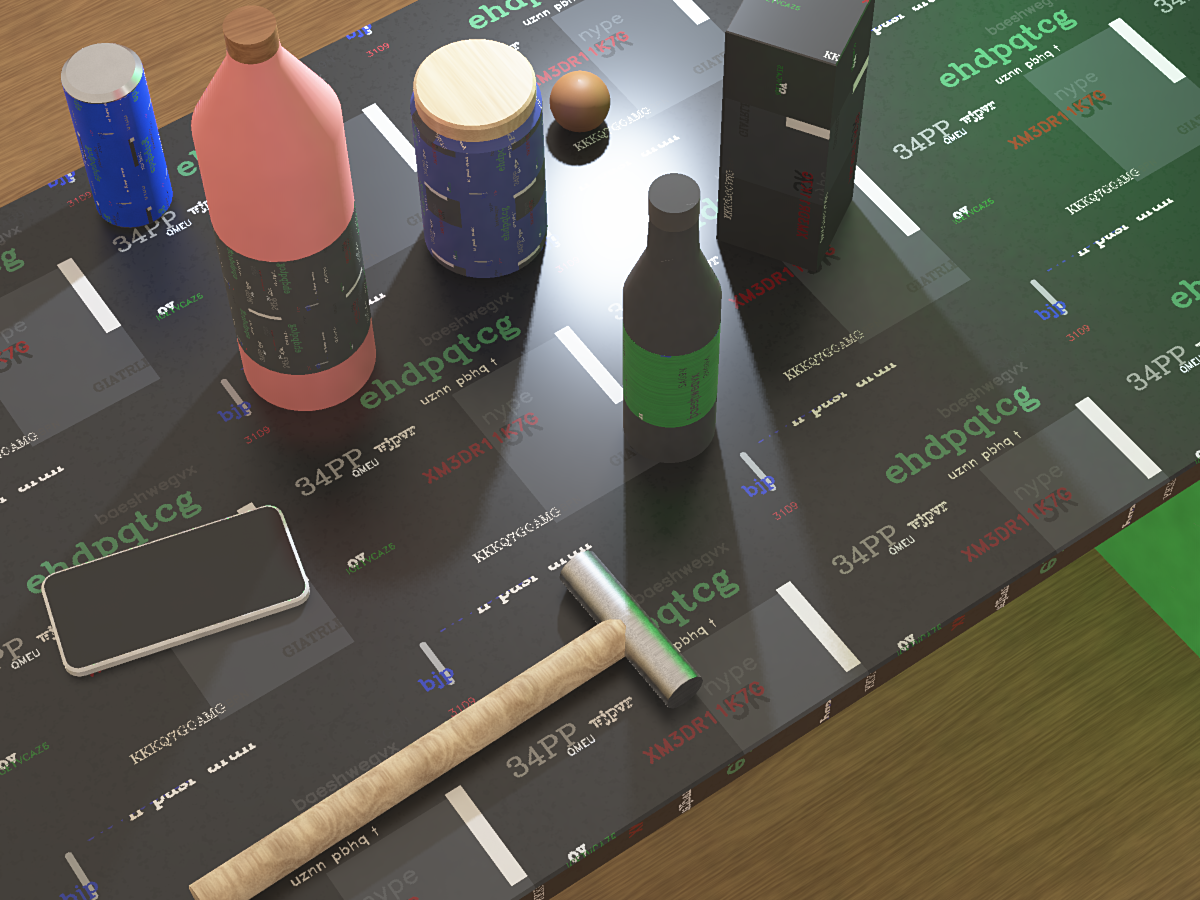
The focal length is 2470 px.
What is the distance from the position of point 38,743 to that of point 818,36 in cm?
63.7

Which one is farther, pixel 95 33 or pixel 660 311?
pixel 95 33

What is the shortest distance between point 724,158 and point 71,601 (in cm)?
50.5

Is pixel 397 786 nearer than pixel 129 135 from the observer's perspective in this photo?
Yes

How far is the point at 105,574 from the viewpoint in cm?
152.9

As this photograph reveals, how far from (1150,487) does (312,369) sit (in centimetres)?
53.8

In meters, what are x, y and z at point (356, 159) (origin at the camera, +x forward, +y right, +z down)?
(1.729, -0.171, -0.204)

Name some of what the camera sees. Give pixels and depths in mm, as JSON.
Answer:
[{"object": "bottle", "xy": [671, 331], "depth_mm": 1467}, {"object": "jar", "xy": [480, 158], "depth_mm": 1561}]

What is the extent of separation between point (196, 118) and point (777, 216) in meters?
0.41

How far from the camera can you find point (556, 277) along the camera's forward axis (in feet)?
5.47

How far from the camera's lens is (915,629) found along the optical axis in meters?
1.51

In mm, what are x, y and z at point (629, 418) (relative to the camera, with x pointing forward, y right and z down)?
(1566, 19, -20)

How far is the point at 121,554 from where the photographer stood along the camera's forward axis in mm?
1537

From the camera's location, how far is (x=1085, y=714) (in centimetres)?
234.5

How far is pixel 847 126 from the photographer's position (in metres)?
1.60

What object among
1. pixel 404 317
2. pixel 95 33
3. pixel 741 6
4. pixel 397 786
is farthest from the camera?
pixel 95 33

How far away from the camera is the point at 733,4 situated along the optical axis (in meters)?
1.81

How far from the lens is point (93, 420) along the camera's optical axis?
5.267 feet
